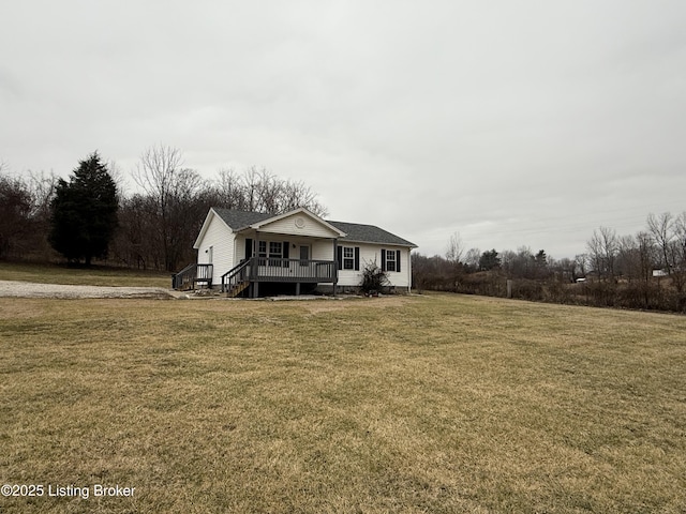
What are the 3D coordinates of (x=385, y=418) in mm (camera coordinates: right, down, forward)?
(485, 1849, 3998)

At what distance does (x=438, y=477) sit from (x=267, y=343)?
5173 mm

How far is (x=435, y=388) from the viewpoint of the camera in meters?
5.07

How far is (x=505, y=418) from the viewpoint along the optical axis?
412 cm

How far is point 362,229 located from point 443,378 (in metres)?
18.0

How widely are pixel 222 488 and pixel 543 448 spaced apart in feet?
9.87

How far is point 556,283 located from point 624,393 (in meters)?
18.8

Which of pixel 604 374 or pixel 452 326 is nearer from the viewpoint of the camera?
pixel 604 374

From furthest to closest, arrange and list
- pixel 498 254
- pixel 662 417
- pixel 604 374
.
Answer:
pixel 498 254
pixel 604 374
pixel 662 417

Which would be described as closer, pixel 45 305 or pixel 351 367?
pixel 351 367

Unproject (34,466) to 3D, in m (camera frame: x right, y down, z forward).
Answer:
(-2.46, 1.67, 2.79)

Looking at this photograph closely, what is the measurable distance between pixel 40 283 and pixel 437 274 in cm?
2754

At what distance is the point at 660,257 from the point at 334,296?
34745 mm

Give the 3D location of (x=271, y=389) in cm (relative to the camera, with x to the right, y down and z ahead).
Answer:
(-98, 181, 477)

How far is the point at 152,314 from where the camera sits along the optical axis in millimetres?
9852

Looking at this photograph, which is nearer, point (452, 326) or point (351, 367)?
point (351, 367)

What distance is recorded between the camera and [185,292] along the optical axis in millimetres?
17312

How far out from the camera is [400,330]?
955 centimetres

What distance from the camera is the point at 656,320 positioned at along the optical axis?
43.4 feet

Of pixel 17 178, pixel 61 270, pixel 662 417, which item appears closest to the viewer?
pixel 662 417

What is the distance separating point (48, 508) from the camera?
91.9 inches

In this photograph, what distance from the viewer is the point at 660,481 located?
296 centimetres

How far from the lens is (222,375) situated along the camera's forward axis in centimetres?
524
